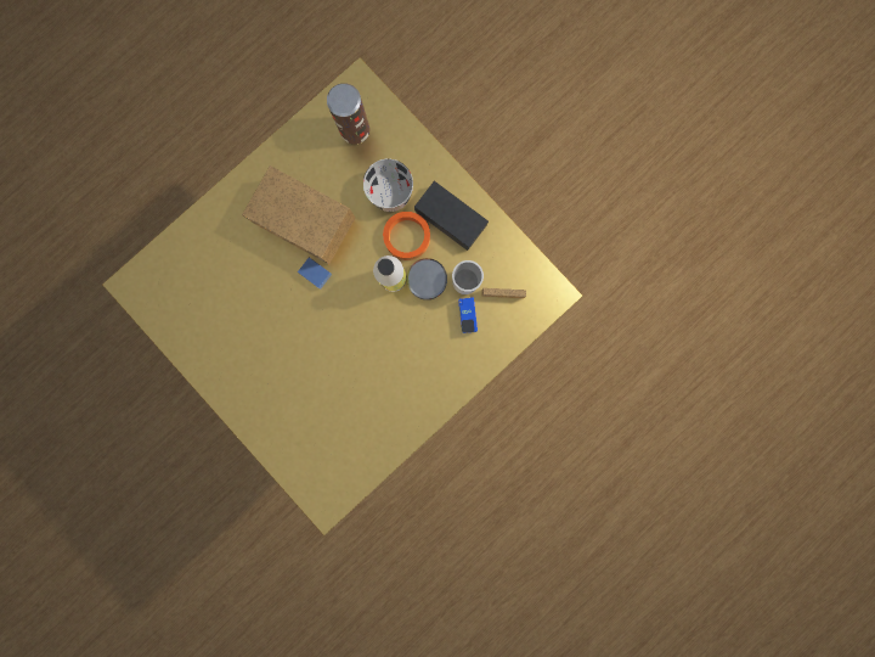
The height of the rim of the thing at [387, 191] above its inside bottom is 4 cm.
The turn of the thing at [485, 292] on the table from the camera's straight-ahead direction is 87°.
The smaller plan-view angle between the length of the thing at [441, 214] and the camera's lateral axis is 37°.
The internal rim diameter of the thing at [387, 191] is 10 cm.
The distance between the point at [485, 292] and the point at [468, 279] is 5 cm.
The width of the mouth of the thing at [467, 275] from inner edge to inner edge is 6 cm.
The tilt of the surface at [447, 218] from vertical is 90°.
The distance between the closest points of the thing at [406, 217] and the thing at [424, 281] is 1 cm.
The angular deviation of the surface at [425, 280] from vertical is 90°.
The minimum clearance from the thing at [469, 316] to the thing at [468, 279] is 1 cm.
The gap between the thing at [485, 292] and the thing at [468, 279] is 1 cm.
